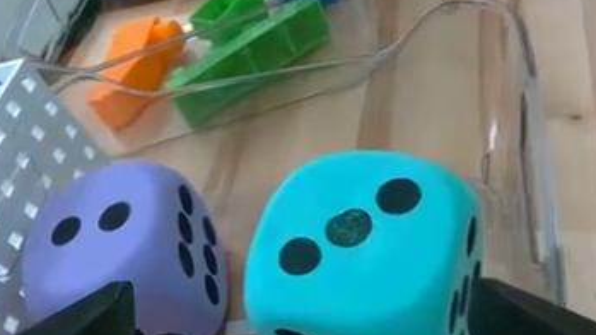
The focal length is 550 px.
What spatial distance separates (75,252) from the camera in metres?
0.247

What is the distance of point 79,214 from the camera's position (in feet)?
0.865

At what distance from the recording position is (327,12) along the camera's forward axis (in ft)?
1.460

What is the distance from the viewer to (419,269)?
7.46 inches

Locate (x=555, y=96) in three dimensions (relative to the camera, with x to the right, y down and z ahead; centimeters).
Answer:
(14.5, -3.9, 32.8)

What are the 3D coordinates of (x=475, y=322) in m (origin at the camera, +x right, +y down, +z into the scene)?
(0.033, 0.029, 0.105)

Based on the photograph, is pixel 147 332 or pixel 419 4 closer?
pixel 147 332

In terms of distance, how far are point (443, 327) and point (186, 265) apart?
12.2cm

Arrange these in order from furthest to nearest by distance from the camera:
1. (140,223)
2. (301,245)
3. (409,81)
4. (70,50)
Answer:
(70,50)
(409,81)
(140,223)
(301,245)

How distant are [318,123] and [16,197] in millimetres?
192

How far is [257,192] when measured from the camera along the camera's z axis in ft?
1.156

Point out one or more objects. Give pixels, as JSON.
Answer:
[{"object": "clear tray", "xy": [506, 115]}]

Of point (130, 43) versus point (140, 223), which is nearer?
point (140, 223)

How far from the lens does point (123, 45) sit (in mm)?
460

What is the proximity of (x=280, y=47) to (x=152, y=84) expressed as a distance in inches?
4.59

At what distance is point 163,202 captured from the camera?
258mm

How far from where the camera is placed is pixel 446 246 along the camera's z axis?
0.635 ft

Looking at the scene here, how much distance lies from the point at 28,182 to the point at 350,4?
0.276 meters
